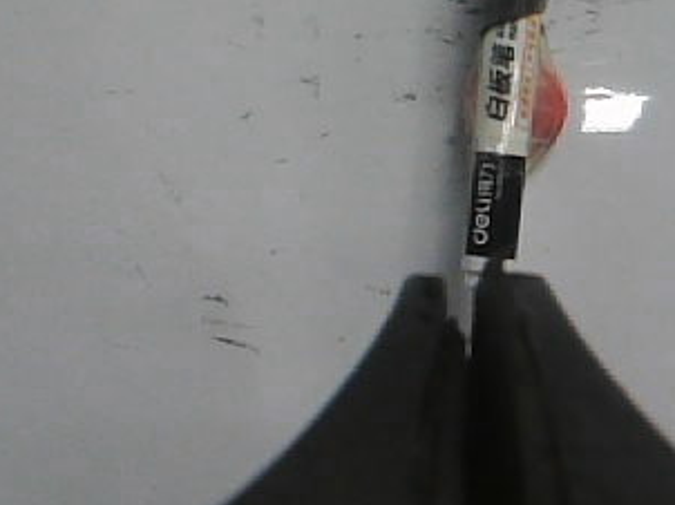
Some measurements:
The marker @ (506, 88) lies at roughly 24.4 centimeters from the camera.
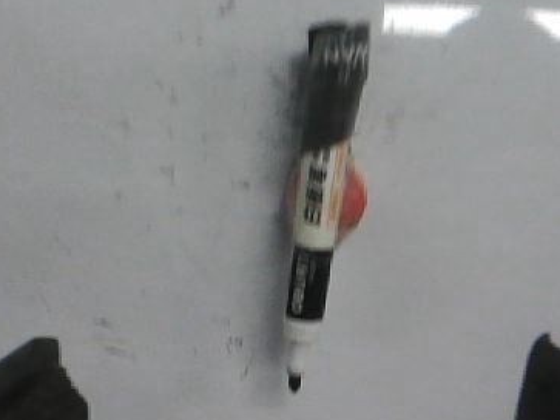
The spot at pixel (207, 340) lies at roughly 29.9 centimeters from the camera.
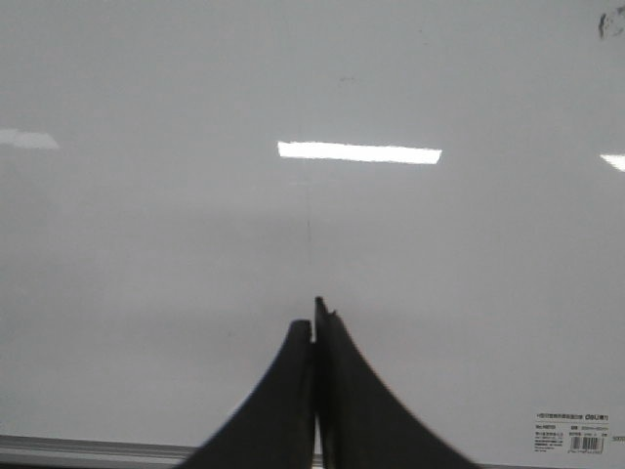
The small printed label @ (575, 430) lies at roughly 32.6 centimeters from the camera.
